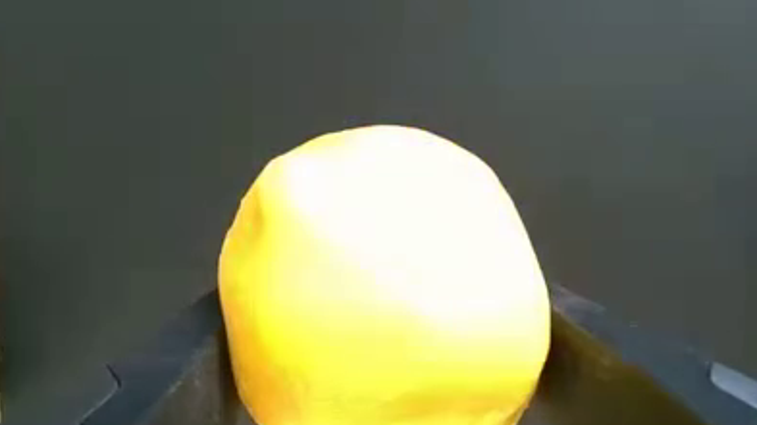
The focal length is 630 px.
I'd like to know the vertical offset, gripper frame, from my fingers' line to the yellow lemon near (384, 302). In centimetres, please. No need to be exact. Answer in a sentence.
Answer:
It's 2 centimetres up.
